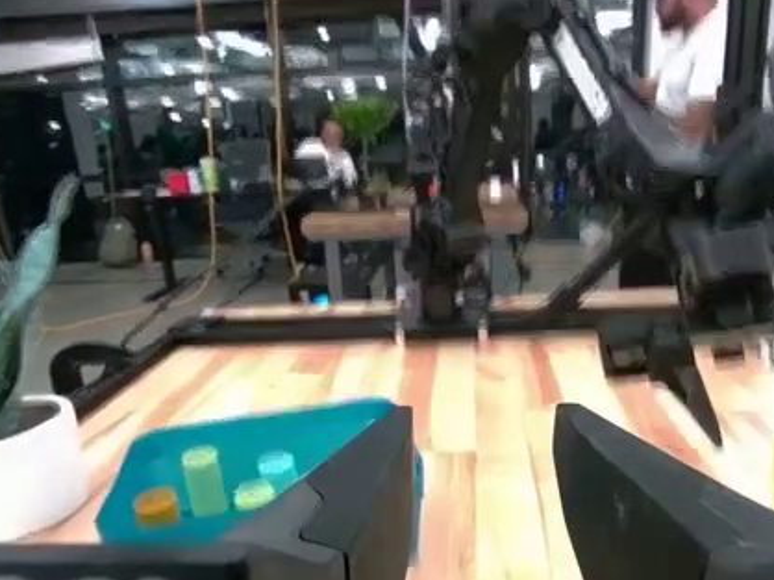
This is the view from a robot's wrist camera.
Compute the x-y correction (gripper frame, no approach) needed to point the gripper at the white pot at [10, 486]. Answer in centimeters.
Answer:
It's 30.8 centimeters left and 18.9 centimeters down in the gripper's frame.
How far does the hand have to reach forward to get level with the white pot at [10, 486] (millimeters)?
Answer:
About 253 millimeters.
